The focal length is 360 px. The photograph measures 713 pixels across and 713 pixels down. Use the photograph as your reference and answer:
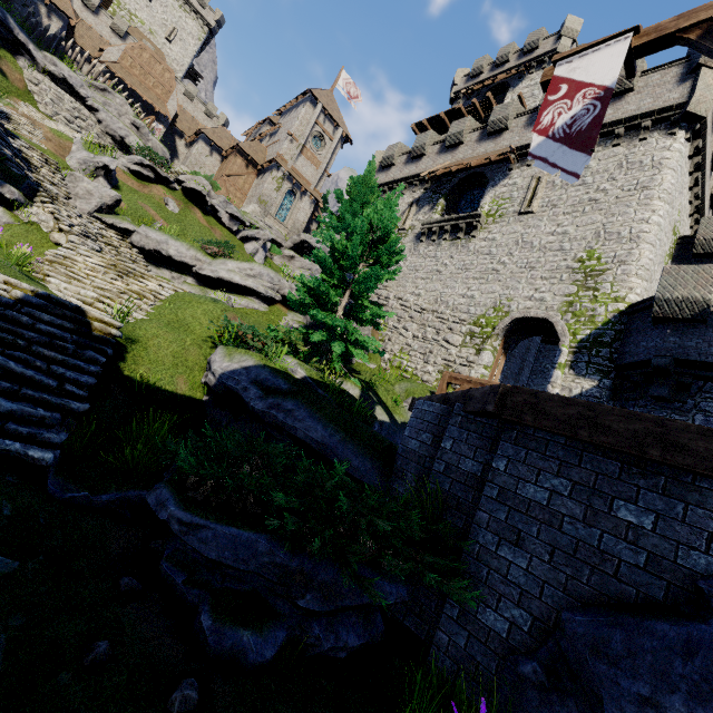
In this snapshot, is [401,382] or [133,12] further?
[133,12]

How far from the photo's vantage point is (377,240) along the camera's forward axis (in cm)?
1401

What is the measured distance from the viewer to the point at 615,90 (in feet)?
56.2

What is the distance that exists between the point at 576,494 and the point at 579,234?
1611 cm

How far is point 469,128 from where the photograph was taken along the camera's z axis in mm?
23422

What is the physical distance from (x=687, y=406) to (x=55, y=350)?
53.8ft

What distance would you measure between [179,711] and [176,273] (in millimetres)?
17108

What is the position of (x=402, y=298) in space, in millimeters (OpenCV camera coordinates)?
(2778, -3515, 21422)

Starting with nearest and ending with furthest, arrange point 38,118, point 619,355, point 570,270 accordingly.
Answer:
point 619,355, point 570,270, point 38,118

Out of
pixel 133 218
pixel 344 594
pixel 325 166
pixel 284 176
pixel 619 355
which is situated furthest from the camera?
pixel 325 166

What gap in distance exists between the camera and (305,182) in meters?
39.8

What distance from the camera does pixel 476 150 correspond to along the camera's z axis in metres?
22.3

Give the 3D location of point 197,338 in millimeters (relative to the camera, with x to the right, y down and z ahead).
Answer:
(-4704, -545, 10562)

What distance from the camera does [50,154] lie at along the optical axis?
1702cm

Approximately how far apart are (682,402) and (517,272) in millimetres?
8864

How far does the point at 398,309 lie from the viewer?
21.1 m

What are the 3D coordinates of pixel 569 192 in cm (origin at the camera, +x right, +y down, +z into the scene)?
(1043, -803, 1742)

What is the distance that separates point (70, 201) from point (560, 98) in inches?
761

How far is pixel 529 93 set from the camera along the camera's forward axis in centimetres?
2958

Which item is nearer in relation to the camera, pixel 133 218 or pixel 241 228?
pixel 133 218

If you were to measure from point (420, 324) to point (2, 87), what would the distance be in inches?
1105

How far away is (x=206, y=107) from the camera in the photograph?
5003cm
